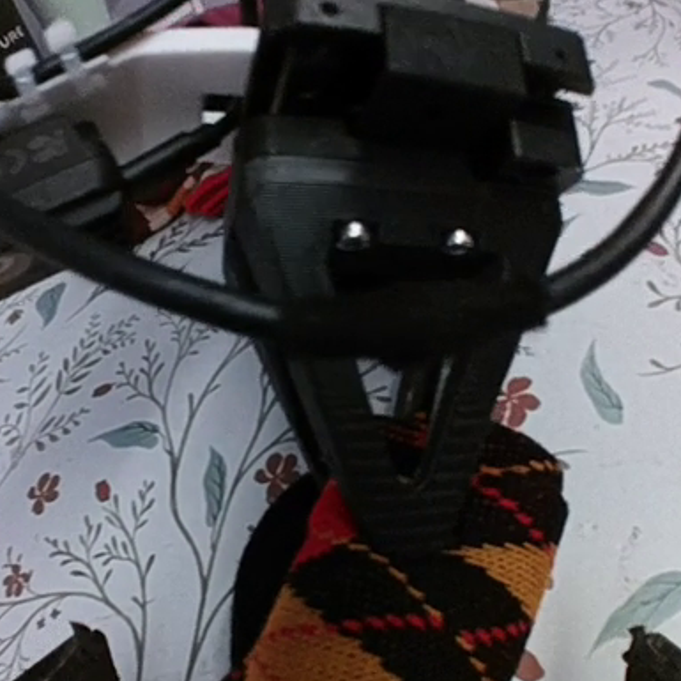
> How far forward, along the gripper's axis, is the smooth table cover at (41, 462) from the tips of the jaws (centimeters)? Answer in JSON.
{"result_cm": 11.2}
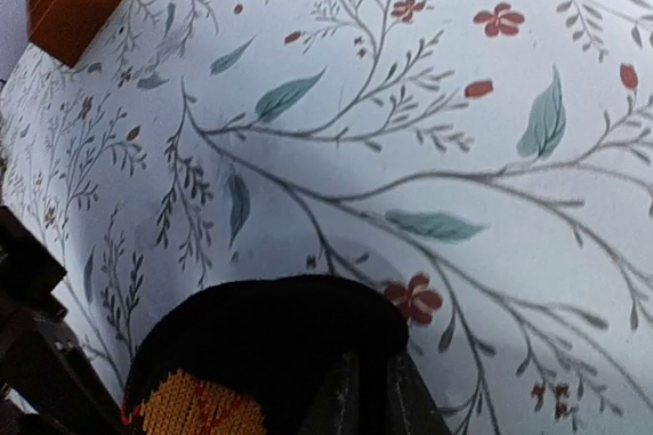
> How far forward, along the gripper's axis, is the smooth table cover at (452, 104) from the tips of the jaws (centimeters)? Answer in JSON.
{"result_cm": 5.4}
